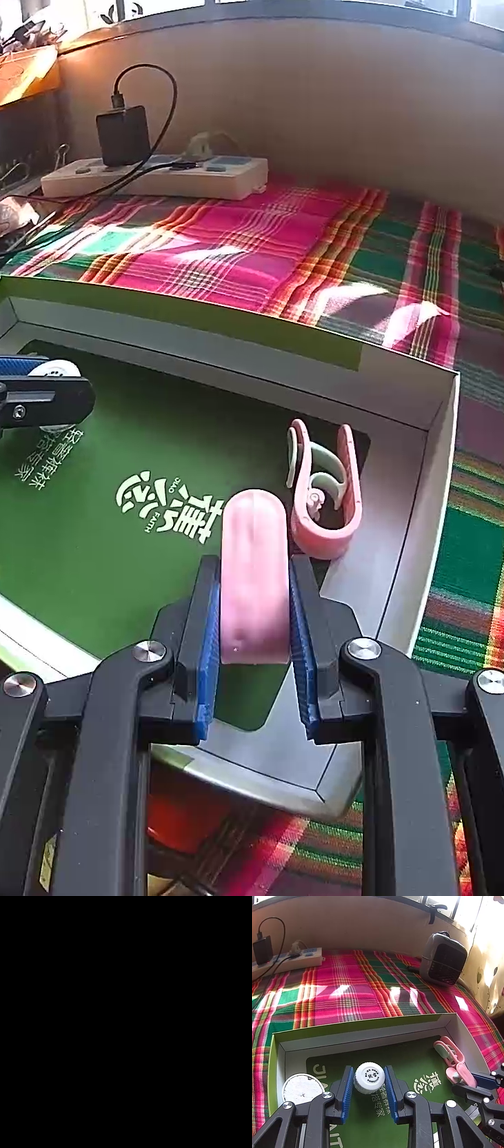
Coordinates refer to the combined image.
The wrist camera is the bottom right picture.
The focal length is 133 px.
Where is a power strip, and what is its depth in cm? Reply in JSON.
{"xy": [281, 965], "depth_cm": 22.4}
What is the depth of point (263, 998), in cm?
17.9
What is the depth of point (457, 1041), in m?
0.175
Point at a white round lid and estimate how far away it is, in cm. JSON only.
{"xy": [302, 1088], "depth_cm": 8.4}
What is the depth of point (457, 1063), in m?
0.140
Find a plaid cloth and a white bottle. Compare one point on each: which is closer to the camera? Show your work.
Plaid cloth: pixel (346, 992), depth ~ 21.0 cm
White bottle: pixel (369, 1080), depth ~ 11.1 cm
Comparison: 11.1 < 21.0
Closer: white bottle
